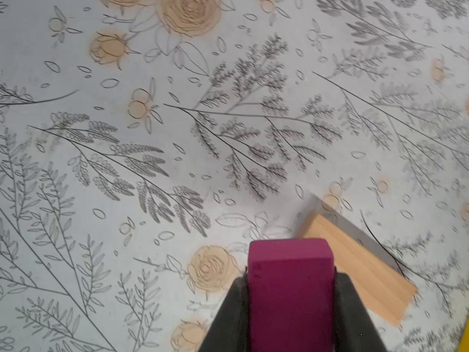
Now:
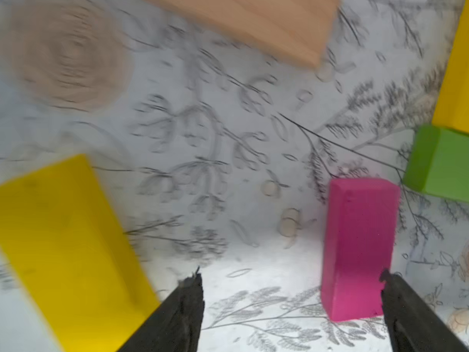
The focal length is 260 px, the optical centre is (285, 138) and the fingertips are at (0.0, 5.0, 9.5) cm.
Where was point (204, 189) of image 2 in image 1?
out of view
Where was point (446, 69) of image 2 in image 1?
[464, 328]
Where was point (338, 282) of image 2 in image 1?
out of view
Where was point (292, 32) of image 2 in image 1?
[387, 307]
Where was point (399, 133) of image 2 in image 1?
out of view
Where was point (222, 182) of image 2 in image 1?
out of view
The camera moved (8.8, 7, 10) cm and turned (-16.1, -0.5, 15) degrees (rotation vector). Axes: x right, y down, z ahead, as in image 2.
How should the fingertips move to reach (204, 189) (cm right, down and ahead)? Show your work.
In image 1: out of view, so can't triangulate
Estimated depth ≈ 11.2 cm
Right of the camera ≈ -3.5 cm
Down from the camera ≈ 2.0 cm
From the fingertips = (right, down, depth) − fingertips = (-3.5, 2.0, 11.2) − (0.0, 5.0, 9.5) = (-3.5, -3.0, 1.7) cm
Would closing now pinch that exact spot? no
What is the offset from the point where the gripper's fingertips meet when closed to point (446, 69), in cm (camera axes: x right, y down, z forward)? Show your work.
In image 1: (464, 328)
Lens distortion: small, but non-square pixels can throw off triangulation
Estimated depth ≈ 12.9 cm
Right of the camera ≈ 8.0 cm
Down from the camera ≈ -3.2 cm
From the fingertips = (right, down, depth) − fingertips = (8.0, -3.2, 12.9) − (0.0, 5.0, 9.5) = (8.0, -8.2, 3.4) cm
Would closing now pinch that exact spot? no
